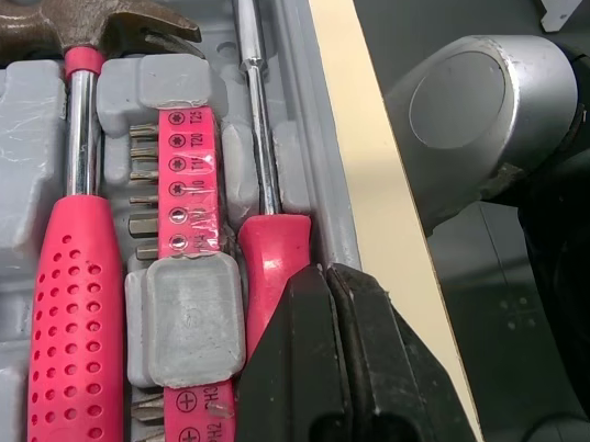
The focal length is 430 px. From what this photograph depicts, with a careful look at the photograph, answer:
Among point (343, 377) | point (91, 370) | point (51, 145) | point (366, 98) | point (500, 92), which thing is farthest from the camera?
point (500, 92)

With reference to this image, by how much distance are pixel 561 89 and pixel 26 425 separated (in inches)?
10.07

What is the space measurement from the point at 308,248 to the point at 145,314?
42 mm

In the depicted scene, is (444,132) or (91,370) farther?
(444,132)

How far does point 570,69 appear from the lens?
223 mm

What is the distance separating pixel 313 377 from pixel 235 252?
0.186ft

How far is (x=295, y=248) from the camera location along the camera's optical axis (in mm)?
108

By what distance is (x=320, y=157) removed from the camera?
118 millimetres

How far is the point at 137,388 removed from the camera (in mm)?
99

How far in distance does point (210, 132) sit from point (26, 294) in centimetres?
6.3

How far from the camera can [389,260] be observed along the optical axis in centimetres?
12.6

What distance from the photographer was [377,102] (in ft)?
0.497

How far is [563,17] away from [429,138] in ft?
3.334

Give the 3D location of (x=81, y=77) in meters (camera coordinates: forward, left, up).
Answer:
(0.123, 0.061, 0.041)

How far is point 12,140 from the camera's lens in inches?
4.45

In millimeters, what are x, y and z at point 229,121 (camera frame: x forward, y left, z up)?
(128, 19, 29)

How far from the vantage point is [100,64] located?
12.7cm

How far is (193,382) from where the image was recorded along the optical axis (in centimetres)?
9.1

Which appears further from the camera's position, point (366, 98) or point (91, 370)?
point (366, 98)

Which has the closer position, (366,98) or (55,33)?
(55,33)

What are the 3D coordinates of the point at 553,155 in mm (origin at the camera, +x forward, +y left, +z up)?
(238, -141, 36)

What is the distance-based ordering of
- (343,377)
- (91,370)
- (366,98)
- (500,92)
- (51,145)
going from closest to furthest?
1. (343,377)
2. (91,370)
3. (51,145)
4. (366,98)
5. (500,92)

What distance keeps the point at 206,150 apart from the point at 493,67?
184 mm
